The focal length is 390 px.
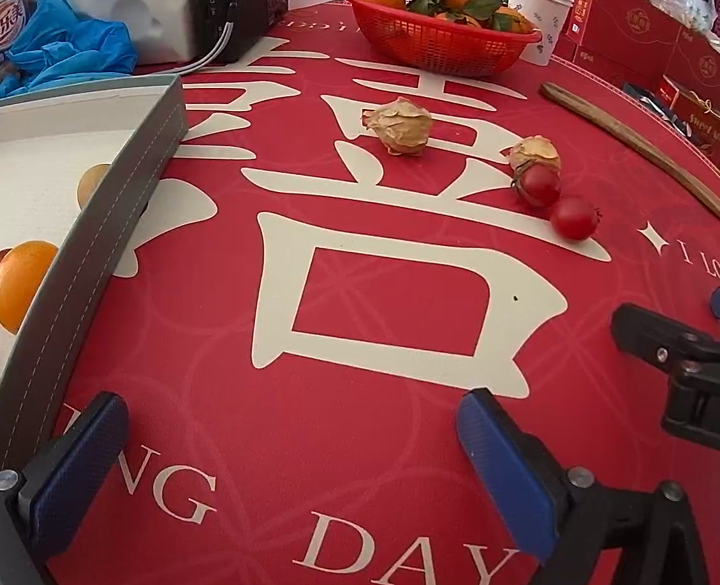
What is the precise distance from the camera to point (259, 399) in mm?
115

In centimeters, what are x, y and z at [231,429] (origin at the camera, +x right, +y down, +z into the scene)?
(-3.7, 4.1, 10.8)

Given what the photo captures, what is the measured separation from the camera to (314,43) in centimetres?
28.7

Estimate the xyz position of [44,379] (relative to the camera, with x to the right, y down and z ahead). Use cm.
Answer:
(-9.5, 2.8, 8.9)

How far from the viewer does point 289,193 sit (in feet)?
0.553

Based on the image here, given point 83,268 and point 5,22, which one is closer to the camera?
point 83,268

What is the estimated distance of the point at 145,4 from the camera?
0.653 feet

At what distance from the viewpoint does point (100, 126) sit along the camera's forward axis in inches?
7.18

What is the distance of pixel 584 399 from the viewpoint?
4.98 inches

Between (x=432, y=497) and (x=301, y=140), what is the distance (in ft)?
0.573

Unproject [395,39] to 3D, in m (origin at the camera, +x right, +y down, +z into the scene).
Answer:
(0.033, -0.183, 0.244)

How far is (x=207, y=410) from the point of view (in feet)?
0.361

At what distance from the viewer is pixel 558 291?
0.506 ft

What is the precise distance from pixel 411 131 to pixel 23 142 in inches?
9.77

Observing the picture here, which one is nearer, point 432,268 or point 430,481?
point 430,481

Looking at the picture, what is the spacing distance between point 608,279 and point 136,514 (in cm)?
21.1

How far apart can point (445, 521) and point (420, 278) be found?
0.087 m

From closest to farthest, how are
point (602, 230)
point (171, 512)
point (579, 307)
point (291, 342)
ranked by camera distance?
point (171, 512), point (291, 342), point (579, 307), point (602, 230)

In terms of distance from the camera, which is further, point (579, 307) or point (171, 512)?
point (579, 307)

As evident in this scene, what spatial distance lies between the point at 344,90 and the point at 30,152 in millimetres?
211

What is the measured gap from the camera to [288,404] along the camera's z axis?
11.5 cm

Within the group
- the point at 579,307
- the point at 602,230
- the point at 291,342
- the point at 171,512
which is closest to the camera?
the point at 171,512

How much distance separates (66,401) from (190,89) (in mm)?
218
